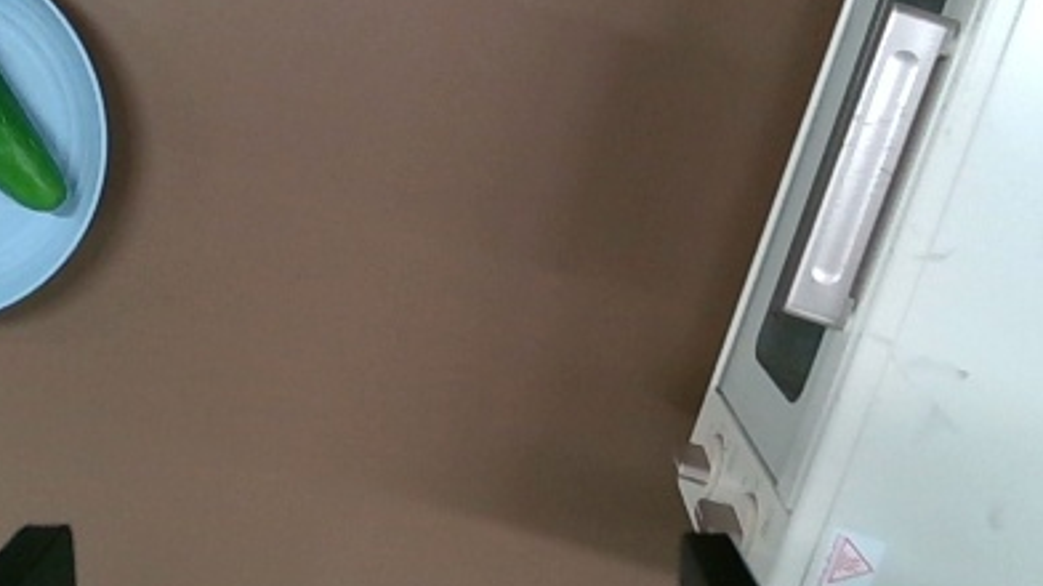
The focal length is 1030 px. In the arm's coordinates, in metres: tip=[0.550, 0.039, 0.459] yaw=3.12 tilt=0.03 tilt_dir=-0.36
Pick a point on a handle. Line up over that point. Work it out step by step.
Handle: pixel (913, 38)
Where the gripper would land: (468, 176)
Gap right in the picture ≈ 0.184 m
Gap up in the picture ≈ 0.075 m
Picture right, in the arm's axes = (cos(yaw), sin(yaw)) = (cos(3.12), sin(3.12)) = (-1.000, 0.022)
Picture up, in the arm's axes = (-sin(yaw), cos(yaw)) = (-0.022, -1.000)
Move = gap right * picture right + gap up * picture up = 0.184 * (-1.000, 0.022) + 0.075 * (-0.022, -1.000) = (-0.186, -0.071) m
Target = tip + move = (0.550, 0.039) + (-0.186, -0.071) = (0.364, -0.032) m
Length of the move = sqrt((-0.186)^2 + (-0.071)^2) = 0.199 m
Lined up before moving (within 0.02 m)? 0.199 >= 0.02, so no
